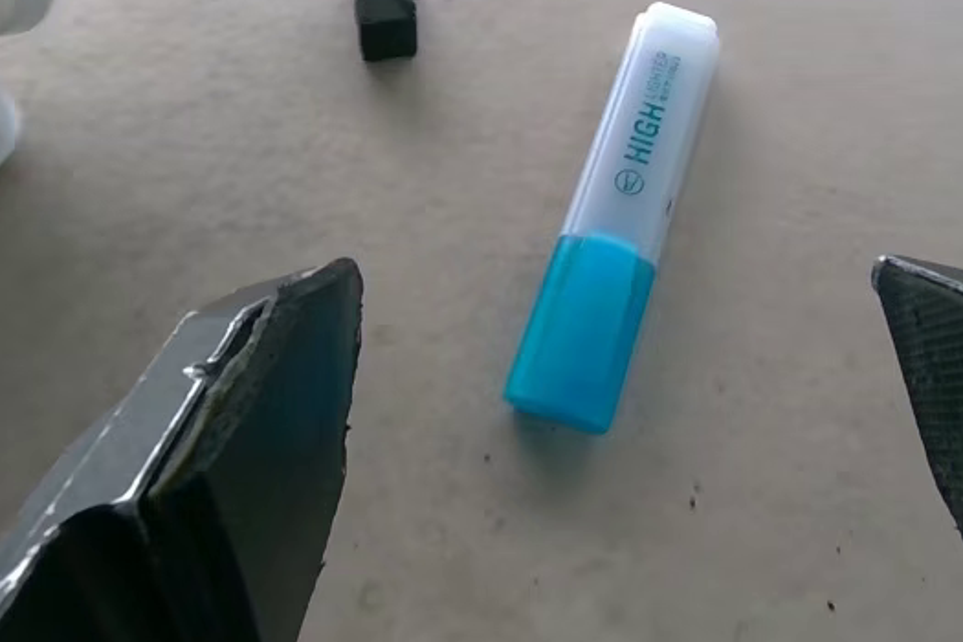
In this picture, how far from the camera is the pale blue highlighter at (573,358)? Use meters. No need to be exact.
0.14

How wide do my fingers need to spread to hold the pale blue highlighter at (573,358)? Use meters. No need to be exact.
0.02

